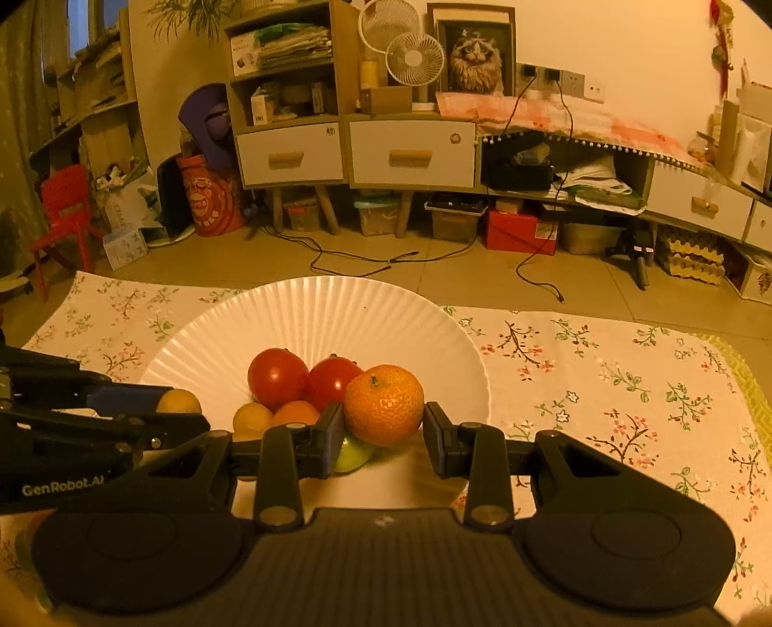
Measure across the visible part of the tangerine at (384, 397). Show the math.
Physical size: about 3.5 cm
Endpoints: (384, 364), (384, 447)
Apparent size = 447 - 364 = 83 px
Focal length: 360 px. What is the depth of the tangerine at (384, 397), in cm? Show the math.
Distance from the camera = focal length * physical size / apparent size = 360 * 3.5 / 83 = 15.2 cm
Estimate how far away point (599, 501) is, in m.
0.051
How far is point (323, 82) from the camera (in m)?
0.951
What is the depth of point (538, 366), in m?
0.231
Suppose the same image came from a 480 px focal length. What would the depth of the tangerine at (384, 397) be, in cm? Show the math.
Distance from the camera = focal length * physical size / apparent size = 480 * 3.5 / 83 = 20.2 cm
